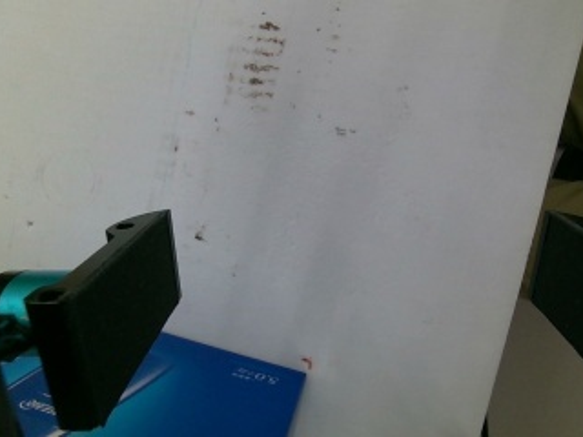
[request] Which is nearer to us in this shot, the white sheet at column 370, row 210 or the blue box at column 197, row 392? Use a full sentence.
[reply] Between the blue box at column 197, row 392 and the white sheet at column 370, row 210, the nearer to the camera turns out to be the blue box.
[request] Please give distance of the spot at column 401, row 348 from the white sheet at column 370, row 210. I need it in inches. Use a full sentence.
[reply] The vector from the spot at column 401, row 348 to the white sheet at column 370, row 210 has a length of 4.4 inches.
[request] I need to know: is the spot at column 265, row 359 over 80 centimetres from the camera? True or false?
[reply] false
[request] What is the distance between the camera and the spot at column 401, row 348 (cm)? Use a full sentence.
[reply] In camera coordinates, the spot at column 401, row 348 has a depth of 30.6 centimetres.
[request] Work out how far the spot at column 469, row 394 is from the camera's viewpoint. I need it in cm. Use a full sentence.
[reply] The distance between the lens and the spot at column 469, row 394 is 29.7 centimetres.
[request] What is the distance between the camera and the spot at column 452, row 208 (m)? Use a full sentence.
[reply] In camera coordinates, the spot at column 452, row 208 has a depth of 0.297 metres.
